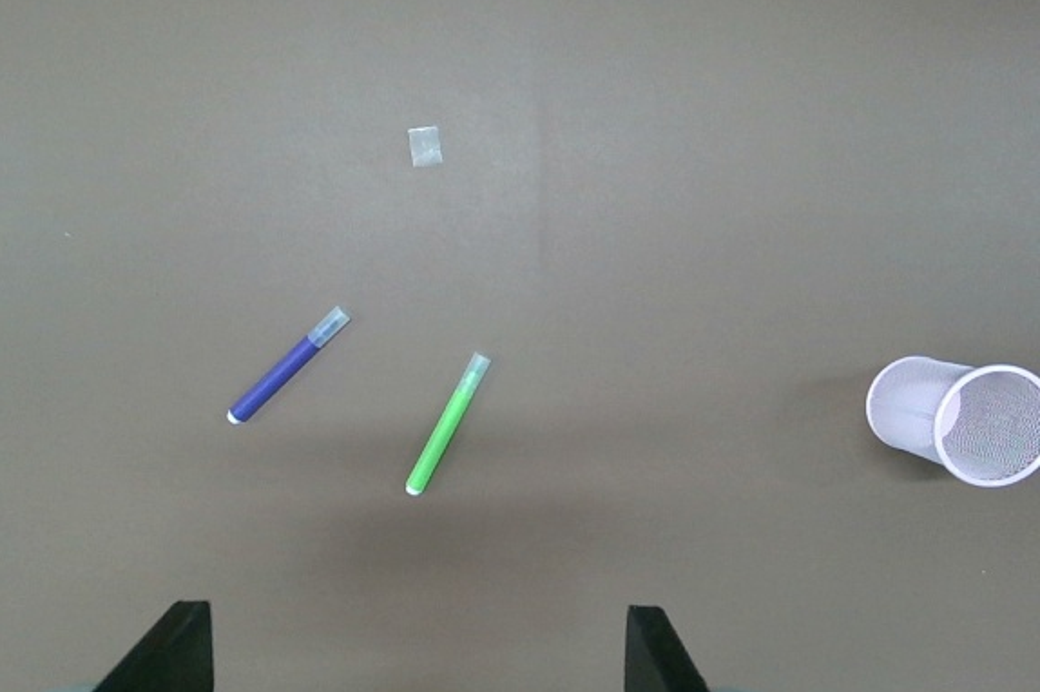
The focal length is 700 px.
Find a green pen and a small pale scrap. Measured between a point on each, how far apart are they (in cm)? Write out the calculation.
Green pen: pixel (448, 422), depth ≈ 58.2 cm
Small pale scrap: pixel (426, 147), depth ≈ 56.7 cm
Difference in the image plane ≈ 22.4 cm
Depth difference = 58.2 - 56.7 = 1.5 cm
Total distance = √(difference in the image plane² + depth difference²) = √(22.4² + 1.5²) = 22.5 cm
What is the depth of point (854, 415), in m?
0.595
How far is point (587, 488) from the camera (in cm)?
60.1
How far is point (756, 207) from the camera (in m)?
0.574
